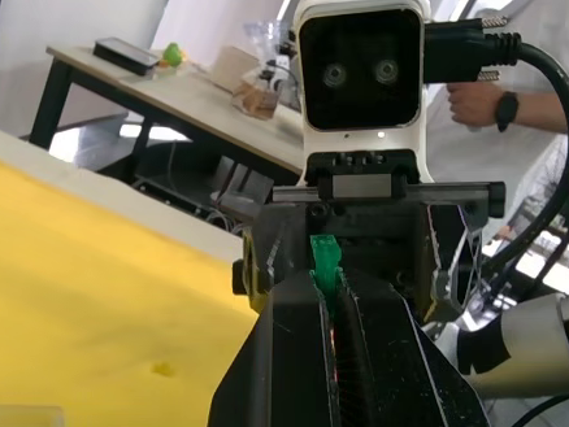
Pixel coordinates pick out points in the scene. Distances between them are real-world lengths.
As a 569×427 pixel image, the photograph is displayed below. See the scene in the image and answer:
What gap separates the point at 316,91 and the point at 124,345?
0.942 feet

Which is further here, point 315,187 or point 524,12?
point 524,12

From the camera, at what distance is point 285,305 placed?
76 millimetres

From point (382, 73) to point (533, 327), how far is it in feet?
0.801

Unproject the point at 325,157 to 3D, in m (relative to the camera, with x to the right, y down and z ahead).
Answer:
(0.015, -0.021, 0.188)

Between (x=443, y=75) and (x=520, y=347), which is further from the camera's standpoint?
(x=520, y=347)

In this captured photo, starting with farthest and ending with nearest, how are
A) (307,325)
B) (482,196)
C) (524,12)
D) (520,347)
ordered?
(524,12)
(520,347)
(482,196)
(307,325)

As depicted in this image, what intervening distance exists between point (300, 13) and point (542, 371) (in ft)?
0.927

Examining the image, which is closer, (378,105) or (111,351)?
(378,105)

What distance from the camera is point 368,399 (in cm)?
6.1

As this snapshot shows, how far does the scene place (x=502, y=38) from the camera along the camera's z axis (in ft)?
0.578

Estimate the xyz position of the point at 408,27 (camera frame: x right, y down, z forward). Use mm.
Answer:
(40, -60, 167)

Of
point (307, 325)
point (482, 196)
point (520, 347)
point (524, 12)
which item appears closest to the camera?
point (307, 325)

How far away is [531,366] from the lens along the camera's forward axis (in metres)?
0.332

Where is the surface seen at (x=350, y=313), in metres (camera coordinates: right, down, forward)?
(0.010, 0.015, 0.076)

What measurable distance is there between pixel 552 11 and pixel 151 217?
827 mm

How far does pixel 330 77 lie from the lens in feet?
0.587

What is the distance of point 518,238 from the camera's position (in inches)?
7.86

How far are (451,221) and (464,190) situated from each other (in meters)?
0.026

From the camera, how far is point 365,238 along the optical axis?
0.168 m

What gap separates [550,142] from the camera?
0.980 meters

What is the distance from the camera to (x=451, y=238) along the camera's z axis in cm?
14.7

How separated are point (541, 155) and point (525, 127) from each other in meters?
0.064
